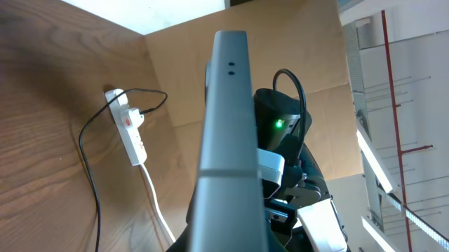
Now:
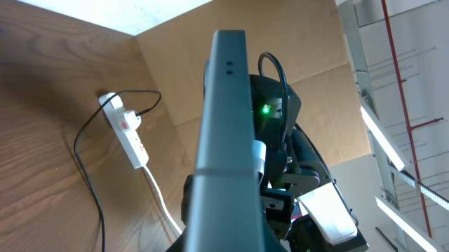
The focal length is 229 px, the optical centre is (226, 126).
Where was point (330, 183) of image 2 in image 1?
[329, 199]
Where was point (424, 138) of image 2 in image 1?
[413, 164]
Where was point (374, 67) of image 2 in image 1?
[371, 90]
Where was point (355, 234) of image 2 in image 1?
[345, 250]
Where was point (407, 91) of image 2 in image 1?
[401, 116]
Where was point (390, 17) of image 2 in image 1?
[390, 43]
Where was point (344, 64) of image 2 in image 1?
[344, 84]
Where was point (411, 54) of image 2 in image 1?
[407, 81]
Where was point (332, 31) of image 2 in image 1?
[335, 52]
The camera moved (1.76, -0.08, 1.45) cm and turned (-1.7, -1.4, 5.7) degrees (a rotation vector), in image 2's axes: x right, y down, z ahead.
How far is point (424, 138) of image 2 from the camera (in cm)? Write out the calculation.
Same point in image 1: (413, 164)
Lens distortion: small
Without the rotation = (413, 164) rotated by (1.7, 1.4, -5.7) degrees = (424, 138)
Parallax in x = 424 - 424 = 0 px, too small to triangulate
Depth ≈ 323.5 cm
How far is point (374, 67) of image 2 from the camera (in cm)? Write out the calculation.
Same point in image 1: (371, 90)
Lens distortion: small
Without the rotation = (371, 90) rotated by (1.7, 1.4, -5.7) degrees = (375, 68)
Parallax in x = 375 - 374 = 1 px, too small to triangulate
Depth ≈ 308.6 cm
